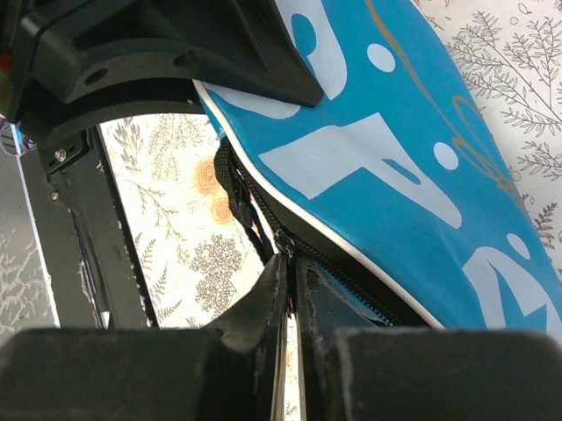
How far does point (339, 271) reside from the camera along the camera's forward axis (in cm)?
14.1

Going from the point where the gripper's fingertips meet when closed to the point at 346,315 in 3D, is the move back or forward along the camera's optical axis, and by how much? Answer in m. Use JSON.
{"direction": "back", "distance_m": 0.064}

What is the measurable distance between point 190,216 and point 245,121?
10.05 inches

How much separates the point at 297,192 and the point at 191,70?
0.059 metres

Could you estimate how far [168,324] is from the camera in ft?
1.291

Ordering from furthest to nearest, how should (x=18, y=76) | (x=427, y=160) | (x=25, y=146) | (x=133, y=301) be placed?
1. (x=25, y=146)
2. (x=133, y=301)
3. (x=427, y=160)
4. (x=18, y=76)

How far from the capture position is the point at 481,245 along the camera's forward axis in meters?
0.180

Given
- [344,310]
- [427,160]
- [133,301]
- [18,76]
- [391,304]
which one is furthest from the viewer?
[133,301]

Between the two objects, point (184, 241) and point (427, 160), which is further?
point (184, 241)

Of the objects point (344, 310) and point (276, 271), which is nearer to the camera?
point (344, 310)

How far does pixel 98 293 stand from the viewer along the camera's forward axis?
430 millimetres

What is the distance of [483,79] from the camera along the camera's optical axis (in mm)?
303

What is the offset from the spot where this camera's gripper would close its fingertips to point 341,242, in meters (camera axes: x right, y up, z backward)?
(0.017, 0.009, 0.013)

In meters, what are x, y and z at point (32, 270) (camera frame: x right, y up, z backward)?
(-0.306, -0.074, -0.475)

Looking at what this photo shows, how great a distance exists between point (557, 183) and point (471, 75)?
0.109 meters

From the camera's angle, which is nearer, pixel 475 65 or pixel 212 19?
pixel 212 19

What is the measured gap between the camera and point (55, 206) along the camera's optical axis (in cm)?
46.9

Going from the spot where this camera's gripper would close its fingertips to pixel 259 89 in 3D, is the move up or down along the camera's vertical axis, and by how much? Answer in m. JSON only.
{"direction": "up", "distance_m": 0.072}

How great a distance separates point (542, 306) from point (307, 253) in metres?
0.133

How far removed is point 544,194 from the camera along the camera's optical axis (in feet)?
0.912

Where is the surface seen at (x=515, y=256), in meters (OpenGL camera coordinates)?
(0.125, -0.025, -0.195)

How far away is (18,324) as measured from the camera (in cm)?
47.4

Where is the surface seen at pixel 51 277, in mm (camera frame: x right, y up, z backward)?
(-274, -80, -460)

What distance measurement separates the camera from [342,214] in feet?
0.468

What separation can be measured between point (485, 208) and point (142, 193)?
1.130 feet

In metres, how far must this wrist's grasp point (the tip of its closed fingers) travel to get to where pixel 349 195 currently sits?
0.035

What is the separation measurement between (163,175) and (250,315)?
0.357 meters
